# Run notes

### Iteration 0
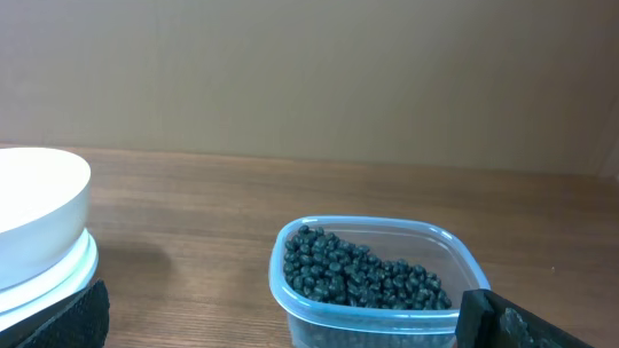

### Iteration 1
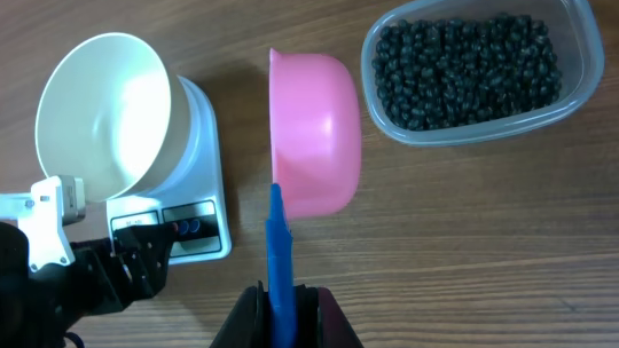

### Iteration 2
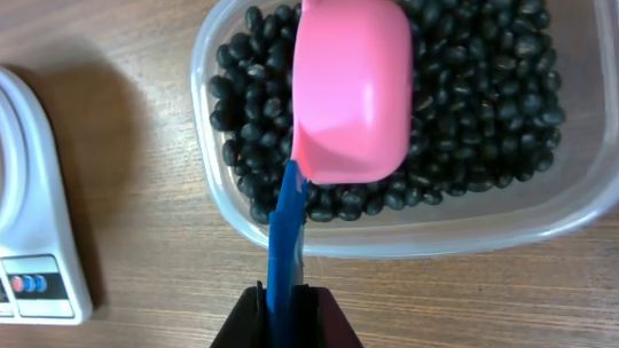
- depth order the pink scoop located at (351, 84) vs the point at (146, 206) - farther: the point at (146, 206)
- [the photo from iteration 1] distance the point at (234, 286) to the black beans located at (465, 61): 0.309 metres
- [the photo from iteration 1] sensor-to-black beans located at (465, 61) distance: 0.309 metres
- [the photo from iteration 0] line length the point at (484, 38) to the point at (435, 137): 0.165 metres
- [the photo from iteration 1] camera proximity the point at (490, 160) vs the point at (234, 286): the point at (490, 160)
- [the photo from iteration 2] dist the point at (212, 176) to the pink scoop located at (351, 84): 0.074 metres
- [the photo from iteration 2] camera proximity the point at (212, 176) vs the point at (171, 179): the point at (212, 176)
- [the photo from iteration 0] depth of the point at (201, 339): 0.300 metres
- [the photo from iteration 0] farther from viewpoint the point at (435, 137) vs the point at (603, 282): the point at (435, 137)
